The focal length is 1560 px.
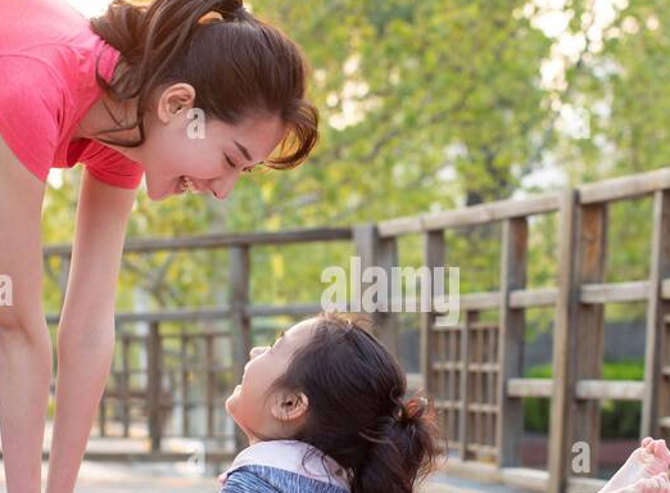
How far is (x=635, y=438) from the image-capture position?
42.4 ft

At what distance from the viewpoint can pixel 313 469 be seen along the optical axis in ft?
7.25

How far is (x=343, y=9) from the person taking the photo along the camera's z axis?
38.0 feet

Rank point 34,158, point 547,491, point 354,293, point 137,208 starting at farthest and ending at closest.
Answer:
point 137,208
point 354,293
point 547,491
point 34,158

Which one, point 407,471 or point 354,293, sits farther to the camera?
point 354,293

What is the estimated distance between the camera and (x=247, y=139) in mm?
2153

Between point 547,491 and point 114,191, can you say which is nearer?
point 114,191

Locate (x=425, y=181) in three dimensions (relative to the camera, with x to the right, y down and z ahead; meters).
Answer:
(0.79, -0.56, 13.63)

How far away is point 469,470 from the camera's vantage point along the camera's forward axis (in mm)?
6316

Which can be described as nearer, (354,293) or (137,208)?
(354,293)

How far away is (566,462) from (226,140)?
3664 millimetres

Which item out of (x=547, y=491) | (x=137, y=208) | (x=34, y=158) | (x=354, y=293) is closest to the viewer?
(x=34, y=158)

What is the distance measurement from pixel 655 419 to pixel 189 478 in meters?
3.43

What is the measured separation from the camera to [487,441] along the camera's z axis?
250 inches

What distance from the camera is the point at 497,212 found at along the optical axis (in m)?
6.27

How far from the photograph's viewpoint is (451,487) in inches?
281

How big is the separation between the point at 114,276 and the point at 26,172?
14.8 inches

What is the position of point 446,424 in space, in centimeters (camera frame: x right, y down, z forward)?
(48, 77, 672)

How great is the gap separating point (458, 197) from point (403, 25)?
449cm

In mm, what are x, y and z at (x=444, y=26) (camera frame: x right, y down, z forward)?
(801, -1596, 11457)

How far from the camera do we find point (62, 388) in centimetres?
227

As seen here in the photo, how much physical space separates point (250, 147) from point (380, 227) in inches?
202

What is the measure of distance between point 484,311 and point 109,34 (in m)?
4.40
